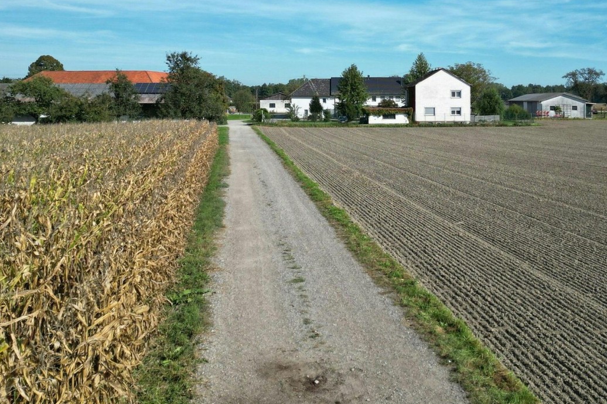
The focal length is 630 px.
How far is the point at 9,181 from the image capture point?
22.2 ft

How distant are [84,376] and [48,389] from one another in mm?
521

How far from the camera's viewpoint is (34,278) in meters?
4.04

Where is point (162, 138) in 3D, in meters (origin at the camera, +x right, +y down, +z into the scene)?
(-3.41, -1.54, 15.20)

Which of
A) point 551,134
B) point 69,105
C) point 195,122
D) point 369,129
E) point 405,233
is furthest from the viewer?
point 369,129

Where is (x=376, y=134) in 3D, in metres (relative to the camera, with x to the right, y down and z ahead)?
(6.15, -5.65, 53.01)

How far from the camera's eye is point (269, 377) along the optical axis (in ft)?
19.4

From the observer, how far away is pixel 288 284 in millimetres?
8923

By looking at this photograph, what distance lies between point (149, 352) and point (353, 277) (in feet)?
12.2

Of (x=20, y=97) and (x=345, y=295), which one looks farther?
(x=20, y=97)

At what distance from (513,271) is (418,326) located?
2.83 meters

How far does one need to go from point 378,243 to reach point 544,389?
19.6ft

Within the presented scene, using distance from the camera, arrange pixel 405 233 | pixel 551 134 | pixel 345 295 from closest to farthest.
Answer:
pixel 345 295, pixel 405 233, pixel 551 134

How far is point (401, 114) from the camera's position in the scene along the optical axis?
77.8 meters

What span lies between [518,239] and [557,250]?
1.04m

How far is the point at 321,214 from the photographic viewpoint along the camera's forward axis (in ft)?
48.6

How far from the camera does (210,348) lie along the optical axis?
660cm

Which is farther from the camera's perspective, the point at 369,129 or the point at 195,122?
the point at 369,129

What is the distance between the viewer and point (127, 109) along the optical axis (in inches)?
1896

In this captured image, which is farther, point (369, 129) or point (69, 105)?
point (369, 129)

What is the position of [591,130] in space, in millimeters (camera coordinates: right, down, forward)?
(27521, -6854, 60214)

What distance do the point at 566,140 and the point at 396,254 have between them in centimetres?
3908

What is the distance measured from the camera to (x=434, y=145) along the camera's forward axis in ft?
130
